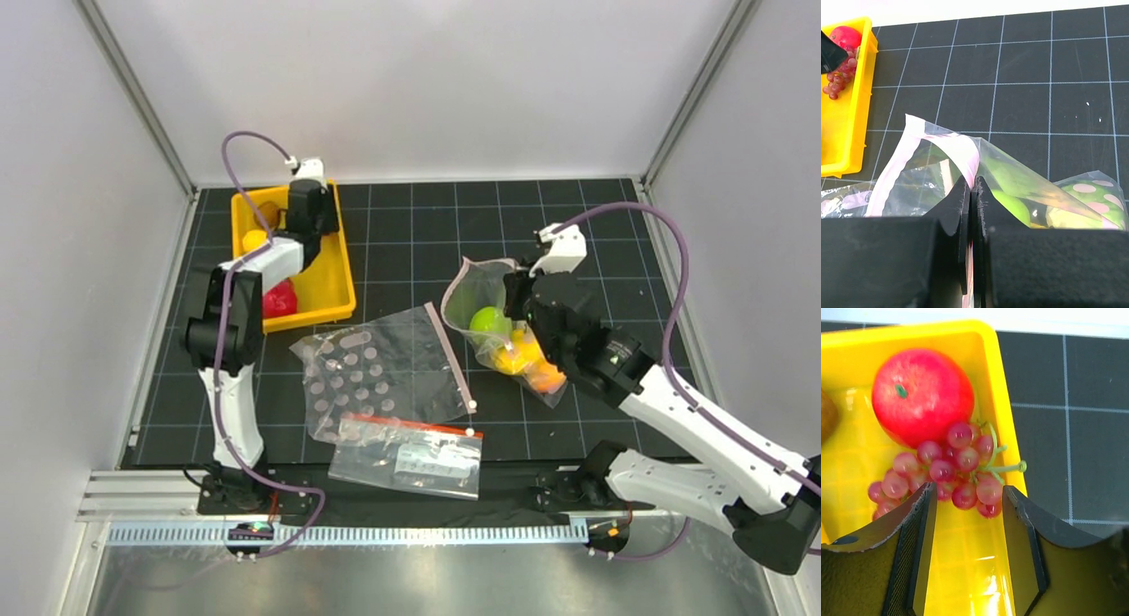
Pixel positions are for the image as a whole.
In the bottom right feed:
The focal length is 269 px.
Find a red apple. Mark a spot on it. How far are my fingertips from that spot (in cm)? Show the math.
Where the fingertips would meet: at (969, 492), depth ≈ 14.9 cm
Red apple: at (922, 397), depth ≈ 18.3 cm
Forward = object depth - fingertip depth = 18.3 - 14.9 = 3.4 cm
Right of the fingertips ≈ -3.3 cm
Down from the fingertips ≈ -6.1 cm
Total distance = √(forward² + right² + down²) = √(3.4² + (-3.3)² + (-6.1)²) = 7.7 cm
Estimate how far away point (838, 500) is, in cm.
23.0
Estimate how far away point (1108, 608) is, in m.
0.04
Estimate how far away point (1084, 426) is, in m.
0.26
